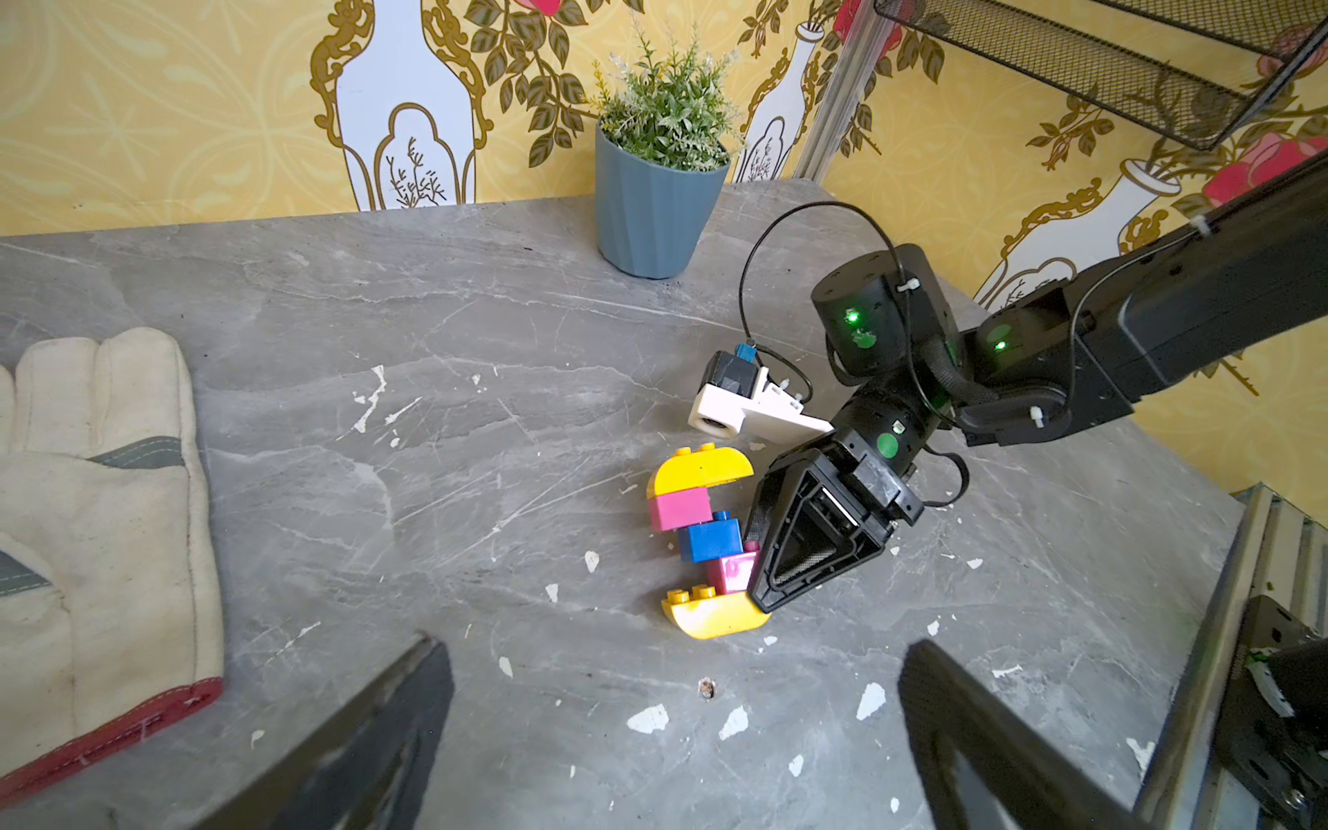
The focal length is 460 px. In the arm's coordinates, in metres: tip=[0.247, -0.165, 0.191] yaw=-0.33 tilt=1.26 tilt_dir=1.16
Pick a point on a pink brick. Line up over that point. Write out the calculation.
Pink brick: pixel (680, 508)
Going straight down, the gripper lands at: (582, 798)
Offset right in the picture ≈ 0.034 m
Offset up in the picture ≈ 0.112 m
Picture right, in the arm's axes = (cos(yaw), sin(yaw)) = (cos(-0.33), sin(-0.33)) = (0.946, -0.324)
Picture up, in the arm's axes = (-sin(yaw), cos(yaw)) = (0.324, 0.946)
Move = offset right × picture right + offset up × picture up = 0.034 × (0.946, -0.324) + 0.112 × (0.324, 0.946) = (0.068, 0.095) m
New position = tip + move = (0.247, -0.165) + (0.068, 0.095) = (0.315, -0.070) m
Length of the move = √(0.068² + 0.095²) = 0.117 m
Lined up already (within 0.02 m)? 0.117 ≥ 0.02, so no
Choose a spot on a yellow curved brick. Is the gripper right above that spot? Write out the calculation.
Yellow curved brick: pixel (707, 468)
Going straight down, the gripper lands at: (582, 798)
Offset right in the picture ≈ 0.046 m
Offset up in the picture ≈ 0.130 m
Picture right, in the arm's axes = (cos(yaw), sin(yaw)) = (cos(-0.33), sin(-0.33)) = (0.946, -0.324)
Picture up, in the arm's axes = (-sin(yaw), cos(yaw)) = (0.324, 0.946)
Move = offset right × picture right + offset up × picture up = 0.046 × (0.946, -0.324) + 0.130 × (0.324, 0.946) = (0.086, 0.108) m
New position = tip + move = (0.247, -0.165) + (0.086, 0.108) = (0.333, -0.057) m
Length of the move = √(0.086² + 0.108²) = 0.138 m
Lined up (within 0.02 m)? 0.138 ≥ 0.02, so no
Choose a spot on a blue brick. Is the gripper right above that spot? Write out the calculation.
Blue brick: pixel (712, 540)
Going straight down, the gripper lands at: (582, 798)
Offset right in the picture ≈ 0.054 m
Offset up in the picture ≈ 0.100 m
Picture right, in the arm's axes = (cos(yaw), sin(yaw)) = (cos(-0.33), sin(-0.33)) = (0.946, -0.324)
Picture up, in the arm's axes = (-sin(yaw), cos(yaw)) = (0.324, 0.946)
Move = offset right × picture right + offset up × picture up = 0.054 × (0.946, -0.324) + 0.100 × (0.324, 0.946) = (0.083, 0.077) m
New position = tip + move = (0.247, -0.165) + (0.083, 0.077) = (0.330, -0.088) m
Length of the move = √(0.083² + 0.077²) = 0.113 m
Lined up (within 0.02 m)? 0.113 ≥ 0.02, so no
